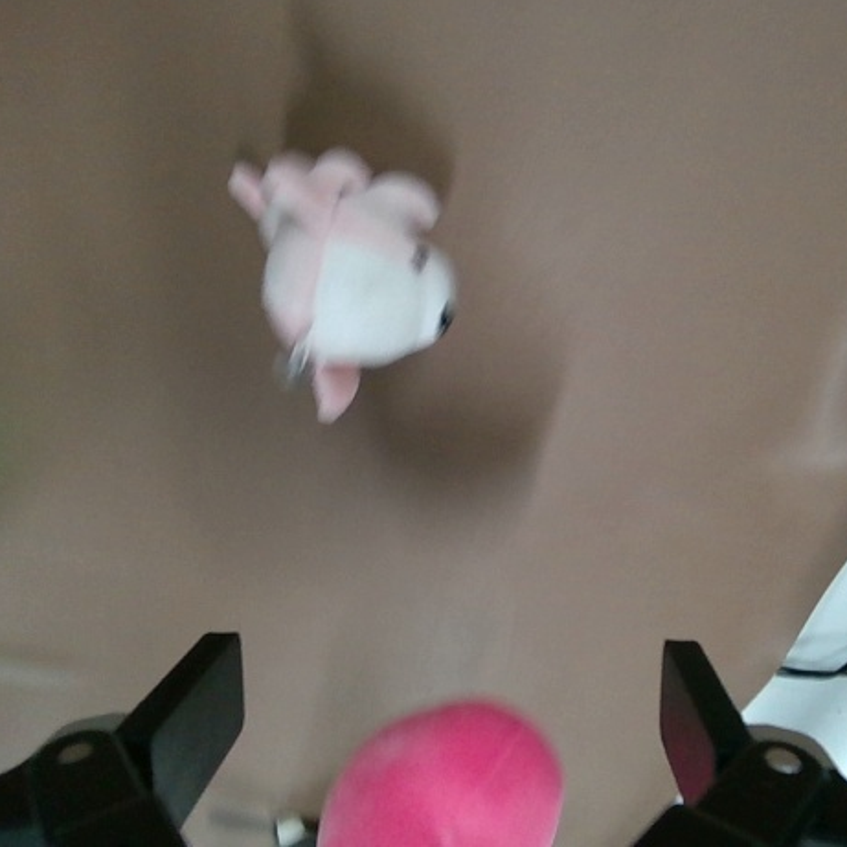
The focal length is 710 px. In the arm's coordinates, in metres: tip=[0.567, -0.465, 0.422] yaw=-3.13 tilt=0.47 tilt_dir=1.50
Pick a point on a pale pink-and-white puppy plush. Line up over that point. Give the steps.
Pale pink-and-white puppy plush: at (350, 278)
Spot straight below the gripper: (501, 193)
Gap right in the image ≈ -0.082 m
Gap up in the image ≈ -0.008 m
Image right, in the arm's axes = (cos(yaw), sin(yaw)) = (cos(-3.13), sin(-3.13)) = (-1.000, -0.012)
Image up, in the arm's axes = (-sin(yaw), cos(yaw)) = (0.012, -1.000)
Move = gap right × image right + gap up × image up = -0.082 × (-1.000, -0.012) + (-0.008) × (0.012, -1.000) = (0.082, 0.009) m
Target = tip + move = (0.567, -0.465) + (0.082, 0.009) = (0.649, -0.456) m
Distance to move = √(0.082² + 0.009²) = 0.082 m
Already lined up (within 0.02 m)? 0.082 ≥ 0.02, so no
